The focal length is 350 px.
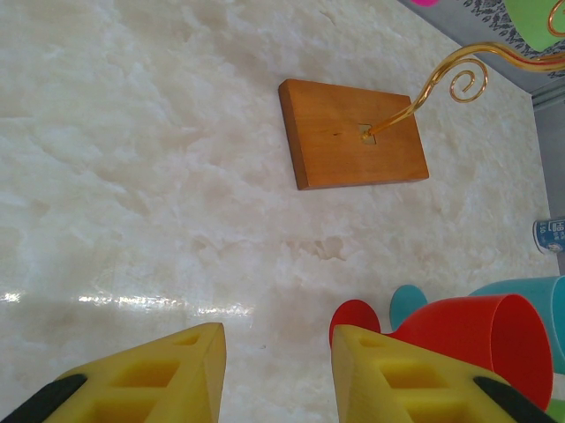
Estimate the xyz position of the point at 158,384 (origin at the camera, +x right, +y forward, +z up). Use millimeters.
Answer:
(-25, 73, -36)

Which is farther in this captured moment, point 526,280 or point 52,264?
point 526,280

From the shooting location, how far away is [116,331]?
0.257 meters

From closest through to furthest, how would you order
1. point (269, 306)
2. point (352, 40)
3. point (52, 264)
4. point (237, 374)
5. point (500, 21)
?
point (52, 264) < point (237, 374) < point (269, 306) < point (352, 40) < point (500, 21)

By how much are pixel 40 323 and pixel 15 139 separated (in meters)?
0.132

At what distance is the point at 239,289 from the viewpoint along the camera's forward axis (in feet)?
1.037

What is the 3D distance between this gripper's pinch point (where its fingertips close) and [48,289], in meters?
0.218

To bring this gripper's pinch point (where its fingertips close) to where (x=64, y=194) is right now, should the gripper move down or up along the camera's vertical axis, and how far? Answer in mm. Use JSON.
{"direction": "up", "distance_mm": 49}

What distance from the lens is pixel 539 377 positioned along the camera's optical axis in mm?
255

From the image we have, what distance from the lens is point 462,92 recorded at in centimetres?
60.4

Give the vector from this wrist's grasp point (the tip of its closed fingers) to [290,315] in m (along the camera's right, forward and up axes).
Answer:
(0.013, 0.245, -0.065)

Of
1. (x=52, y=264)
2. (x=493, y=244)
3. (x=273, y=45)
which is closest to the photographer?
(x=52, y=264)

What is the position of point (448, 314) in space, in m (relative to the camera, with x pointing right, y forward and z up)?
(0.129, 0.259, -0.075)

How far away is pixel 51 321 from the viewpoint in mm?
238

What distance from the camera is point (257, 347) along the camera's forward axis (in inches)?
12.36

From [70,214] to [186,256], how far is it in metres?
0.094

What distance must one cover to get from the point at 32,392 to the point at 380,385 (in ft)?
0.845

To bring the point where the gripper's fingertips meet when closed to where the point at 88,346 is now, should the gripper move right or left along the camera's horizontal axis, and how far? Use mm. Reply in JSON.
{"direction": "left", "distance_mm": 135}

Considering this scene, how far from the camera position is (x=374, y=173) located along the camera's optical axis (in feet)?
1.359

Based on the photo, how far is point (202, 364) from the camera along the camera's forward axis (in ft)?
0.226

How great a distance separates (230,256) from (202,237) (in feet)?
0.103

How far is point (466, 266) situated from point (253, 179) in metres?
0.364

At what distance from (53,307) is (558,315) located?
0.431 m

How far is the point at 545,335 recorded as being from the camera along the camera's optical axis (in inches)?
10.21

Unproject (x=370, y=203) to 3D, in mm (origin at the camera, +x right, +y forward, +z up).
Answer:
(116, 430, 14)

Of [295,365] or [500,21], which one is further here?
[500,21]

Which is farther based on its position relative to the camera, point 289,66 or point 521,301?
point 289,66
